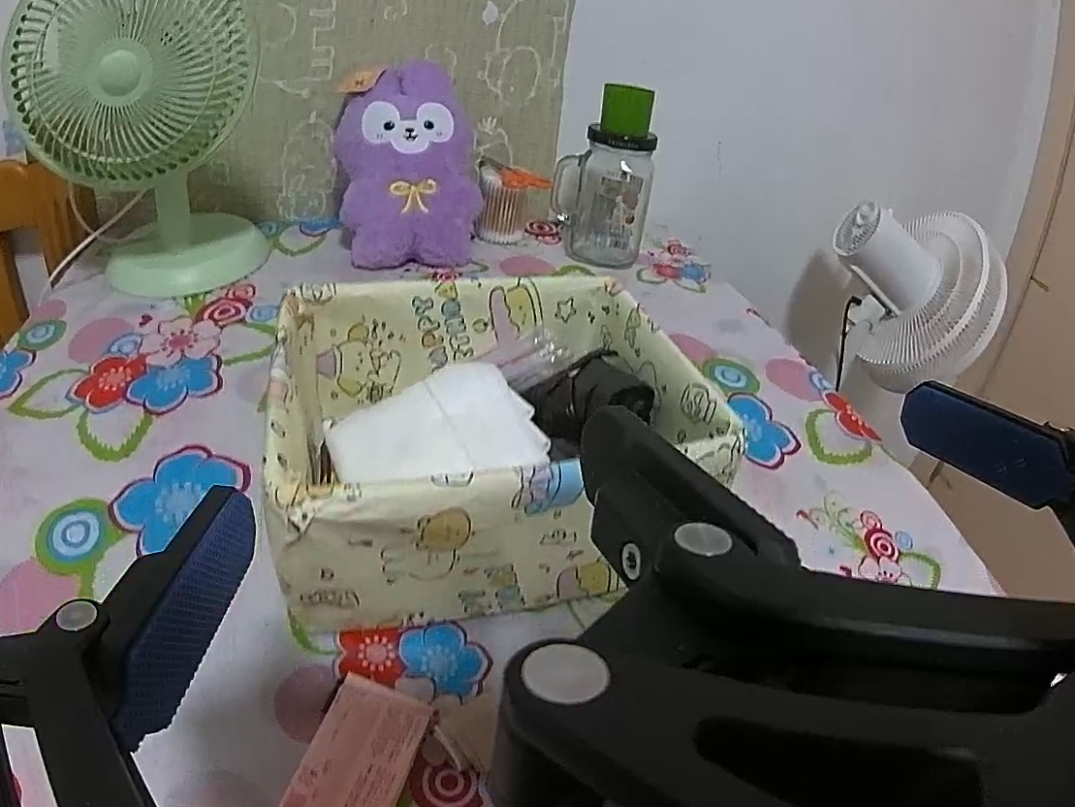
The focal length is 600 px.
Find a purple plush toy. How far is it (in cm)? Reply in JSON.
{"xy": [401, 140], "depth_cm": 54.7}
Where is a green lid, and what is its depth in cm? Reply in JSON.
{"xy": [627, 105], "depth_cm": 53.3}
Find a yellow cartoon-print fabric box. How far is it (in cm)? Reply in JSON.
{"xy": [482, 542], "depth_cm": 21.3}
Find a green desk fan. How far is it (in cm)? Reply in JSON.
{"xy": [132, 43], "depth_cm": 34.3}
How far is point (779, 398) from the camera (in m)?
0.42
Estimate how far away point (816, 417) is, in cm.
40.2
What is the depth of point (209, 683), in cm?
20.7
